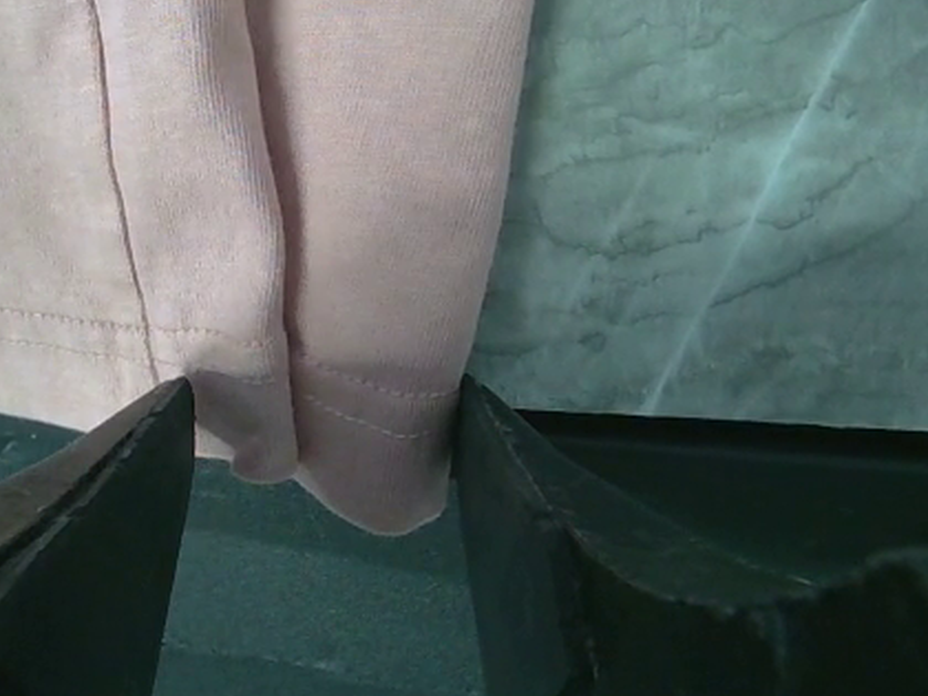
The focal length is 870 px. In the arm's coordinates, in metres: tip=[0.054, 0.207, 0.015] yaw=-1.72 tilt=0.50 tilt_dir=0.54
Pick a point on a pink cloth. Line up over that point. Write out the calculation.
Pink cloth: pixel (58, 93)
Spot straight below the gripper: (322, 408)
Error right in the image ≈ -0.044 m
Error up in the image ≈ 0.051 m
Image right, in the arm's axes = (cos(yaw), sin(yaw)) = (cos(-1.72), sin(-1.72)) = (-0.149, -0.989)
Image up, in the arm's axes = (-sin(yaw), cos(yaw)) = (0.989, -0.149)
Move = error right × image right + error up × image up = -0.044 × (-0.149, -0.989) + 0.051 × (0.989, -0.149) = (0.057, 0.036) m
Target = tip + move = (0.054, 0.207) + (0.057, 0.036) = (0.111, 0.243) m
Distance to move = √(0.057² + 0.036²) = 0.067 m
Lined up before moving (within 0.02 m)? 0.067 ≥ 0.02, so no
